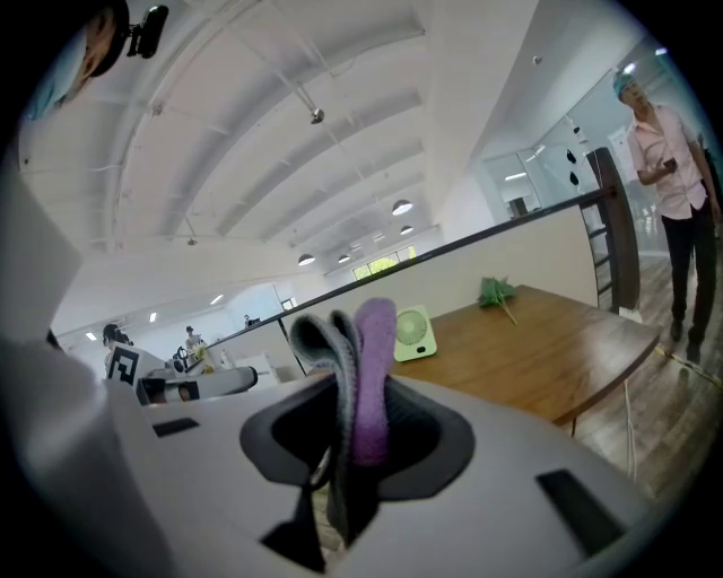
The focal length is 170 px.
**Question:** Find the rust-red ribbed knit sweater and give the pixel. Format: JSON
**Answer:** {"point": null}

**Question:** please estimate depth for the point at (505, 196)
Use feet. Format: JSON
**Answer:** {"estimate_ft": 8.6}

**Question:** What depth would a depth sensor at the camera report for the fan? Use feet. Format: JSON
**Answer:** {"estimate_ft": 1.7}

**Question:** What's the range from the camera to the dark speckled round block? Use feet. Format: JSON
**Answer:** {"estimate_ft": null}

